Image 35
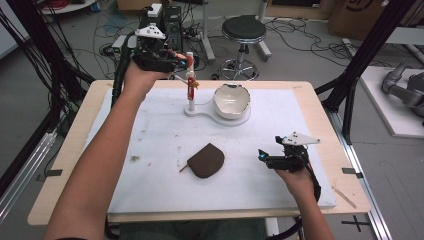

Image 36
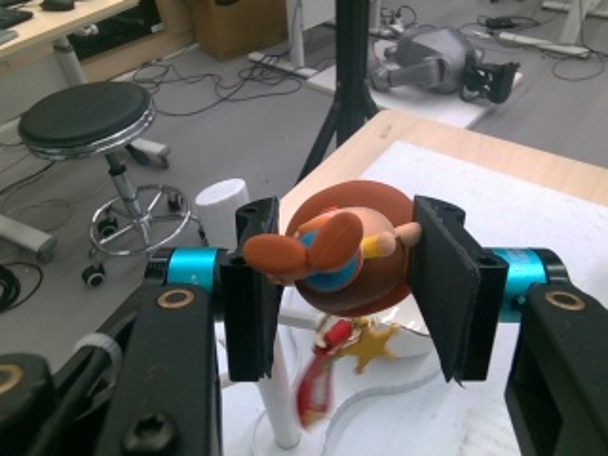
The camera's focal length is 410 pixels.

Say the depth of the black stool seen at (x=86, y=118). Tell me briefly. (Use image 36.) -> Roughly 0.98 m from the viewpoint.
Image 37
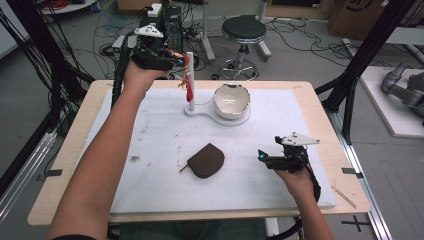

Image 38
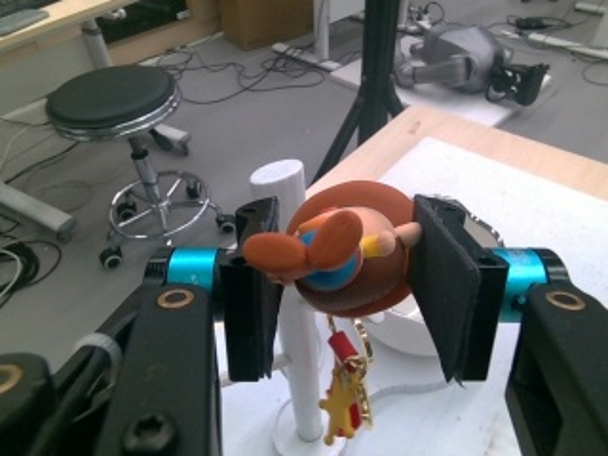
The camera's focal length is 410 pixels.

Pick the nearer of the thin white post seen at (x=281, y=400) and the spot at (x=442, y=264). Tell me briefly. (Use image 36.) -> Looks like the spot at (x=442, y=264).
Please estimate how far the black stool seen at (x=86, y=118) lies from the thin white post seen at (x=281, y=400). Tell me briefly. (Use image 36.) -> 0.95 m
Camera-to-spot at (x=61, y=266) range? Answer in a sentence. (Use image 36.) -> The spot at (x=61, y=266) sits about 1.34 m away.
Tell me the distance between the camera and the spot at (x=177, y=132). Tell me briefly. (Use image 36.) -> About 1.87 m from the camera.
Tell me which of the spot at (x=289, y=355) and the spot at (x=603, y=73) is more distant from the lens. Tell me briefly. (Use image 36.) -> Looks like the spot at (x=603, y=73).
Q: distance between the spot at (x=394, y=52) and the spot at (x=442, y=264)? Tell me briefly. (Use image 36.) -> Around 2.24 m.
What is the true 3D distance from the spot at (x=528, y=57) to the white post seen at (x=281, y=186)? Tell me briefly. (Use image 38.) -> Around 2.54 m.
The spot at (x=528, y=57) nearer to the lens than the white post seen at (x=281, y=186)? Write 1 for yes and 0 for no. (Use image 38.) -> 0
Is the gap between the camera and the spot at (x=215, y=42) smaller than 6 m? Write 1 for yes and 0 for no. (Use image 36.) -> 1
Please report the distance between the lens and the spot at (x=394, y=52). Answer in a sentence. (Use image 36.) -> I'd estimate 2.09 m.
